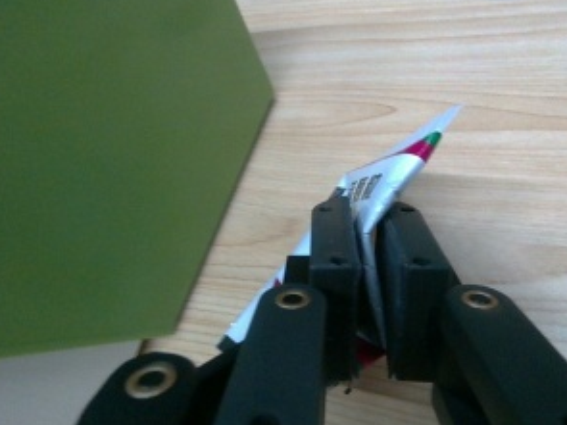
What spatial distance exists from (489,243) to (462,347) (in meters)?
0.075

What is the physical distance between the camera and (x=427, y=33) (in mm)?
194

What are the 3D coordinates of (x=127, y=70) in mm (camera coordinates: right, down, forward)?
(-42, -39, 119)

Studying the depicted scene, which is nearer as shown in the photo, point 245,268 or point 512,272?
point 512,272

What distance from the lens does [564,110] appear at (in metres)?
0.142

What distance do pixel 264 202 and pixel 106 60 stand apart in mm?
74

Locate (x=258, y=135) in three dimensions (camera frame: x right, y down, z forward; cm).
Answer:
(-1.1, -3.4, 19.0)

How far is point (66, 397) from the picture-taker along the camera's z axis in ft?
0.390

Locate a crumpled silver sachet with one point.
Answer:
[391, 170]

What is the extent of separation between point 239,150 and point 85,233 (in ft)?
0.254

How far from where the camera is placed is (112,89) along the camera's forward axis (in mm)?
115

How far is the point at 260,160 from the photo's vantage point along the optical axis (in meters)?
0.180

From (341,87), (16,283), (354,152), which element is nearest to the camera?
(16,283)

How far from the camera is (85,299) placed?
0.361ft

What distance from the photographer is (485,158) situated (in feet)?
0.465

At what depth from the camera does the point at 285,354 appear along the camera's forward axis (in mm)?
57

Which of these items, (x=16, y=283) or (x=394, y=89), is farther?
(x=394, y=89)
